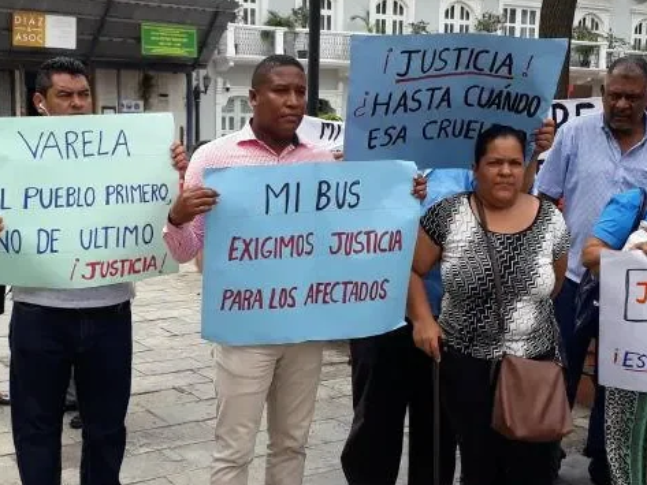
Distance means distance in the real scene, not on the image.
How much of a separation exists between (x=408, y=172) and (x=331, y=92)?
29.5 meters

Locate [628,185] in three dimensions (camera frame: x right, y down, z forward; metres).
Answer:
(1.42, -0.27, 4.29)

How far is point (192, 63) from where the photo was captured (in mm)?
28024

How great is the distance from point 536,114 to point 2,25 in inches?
929

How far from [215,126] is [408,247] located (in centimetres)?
2760

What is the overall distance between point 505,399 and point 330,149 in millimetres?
1163

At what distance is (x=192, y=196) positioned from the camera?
3076 mm

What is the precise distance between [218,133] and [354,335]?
27.4 metres

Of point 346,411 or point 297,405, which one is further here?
point 346,411

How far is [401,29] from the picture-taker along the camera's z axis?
34529 millimetres

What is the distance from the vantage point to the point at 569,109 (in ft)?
18.3

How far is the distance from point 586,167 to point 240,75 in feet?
88.4

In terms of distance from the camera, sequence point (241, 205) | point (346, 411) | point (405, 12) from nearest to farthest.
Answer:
point (241, 205) → point (346, 411) → point (405, 12)

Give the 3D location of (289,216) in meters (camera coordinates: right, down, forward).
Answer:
(-0.12, -0.09, 3.26)

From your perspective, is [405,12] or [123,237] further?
[405,12]

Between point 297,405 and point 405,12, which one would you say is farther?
point 405,12

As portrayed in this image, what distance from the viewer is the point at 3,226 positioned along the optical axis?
327 centimetres

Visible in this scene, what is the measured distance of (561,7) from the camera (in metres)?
6.53

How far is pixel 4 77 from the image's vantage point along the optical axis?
26.4m

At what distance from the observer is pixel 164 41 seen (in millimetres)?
26797

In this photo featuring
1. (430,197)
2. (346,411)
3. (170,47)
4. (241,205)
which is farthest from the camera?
(170,47)

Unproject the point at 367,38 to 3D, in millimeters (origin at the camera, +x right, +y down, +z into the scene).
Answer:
(169, -791, 3569)

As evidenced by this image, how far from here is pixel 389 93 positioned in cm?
365
